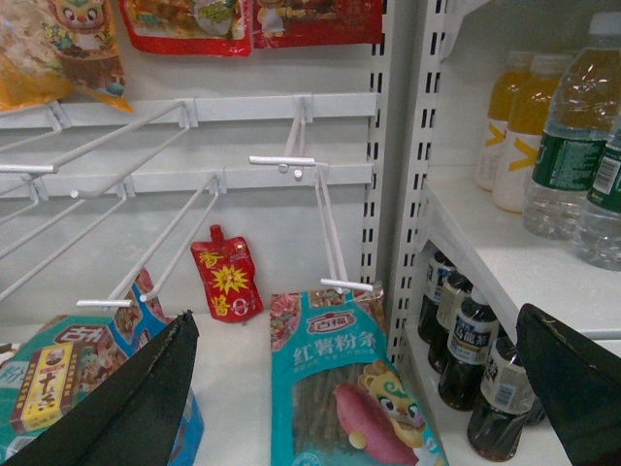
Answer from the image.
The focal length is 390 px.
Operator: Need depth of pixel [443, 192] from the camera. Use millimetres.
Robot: 564 mm.
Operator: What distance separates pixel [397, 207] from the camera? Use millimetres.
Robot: 659 mm.
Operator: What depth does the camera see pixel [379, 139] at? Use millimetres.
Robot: 584 mm.
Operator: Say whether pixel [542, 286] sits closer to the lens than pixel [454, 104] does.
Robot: Yes.
